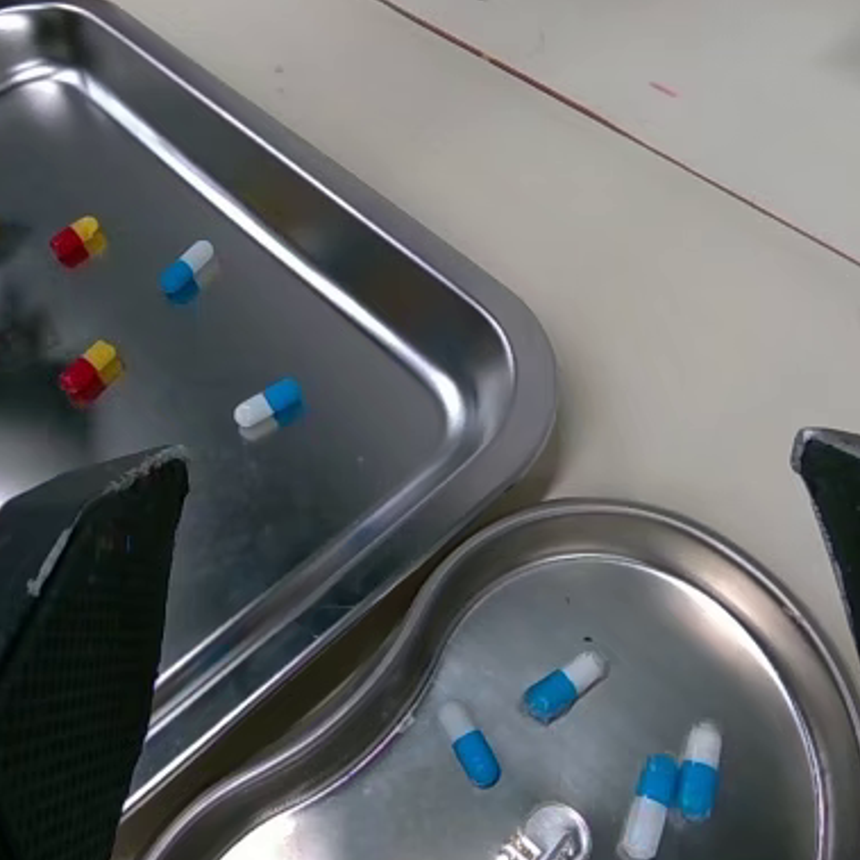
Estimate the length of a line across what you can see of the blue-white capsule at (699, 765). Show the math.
Actual span ≈ 2.0 cm
Edges: (694, 820), (704, 723)
Apparent span = √((704 - 694)² + (820 - 723)²) = 98 px
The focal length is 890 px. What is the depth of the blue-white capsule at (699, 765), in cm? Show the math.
Distance = focal length × actual span / apparent span = 890 × 2.0 / 98 = 18.2 cm
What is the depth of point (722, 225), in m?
0.290
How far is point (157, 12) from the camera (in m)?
0.383
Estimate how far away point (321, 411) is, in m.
0.260
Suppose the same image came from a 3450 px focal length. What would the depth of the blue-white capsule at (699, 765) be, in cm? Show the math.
Distance = focal length × actual span / apparent span = 3450 × 2.0 / 98 = 70.4 cm
